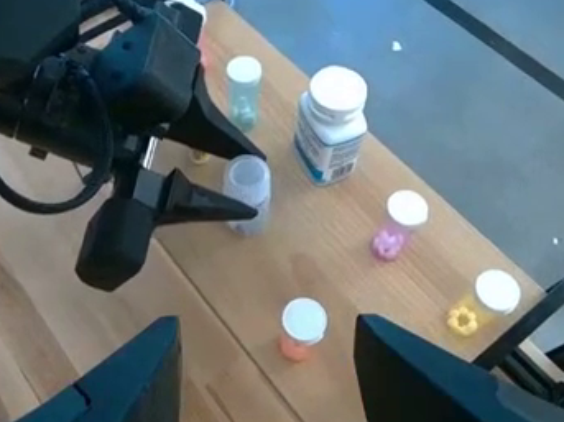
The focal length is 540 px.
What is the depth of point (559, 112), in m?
1.693
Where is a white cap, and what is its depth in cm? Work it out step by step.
Location: (499, 293)
Edge pixels: (478, 277), (517, 304)
Size in pixels = sqrt((517 - 478)**2 + (304 - 277)**2) = 47 px
True size ~ 2.7 cm
Depth = focal length * true size / size in pixels = 540 * 2.7 / 47 = 31.0 cm
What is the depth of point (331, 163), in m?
0.399
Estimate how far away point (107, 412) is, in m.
0.066
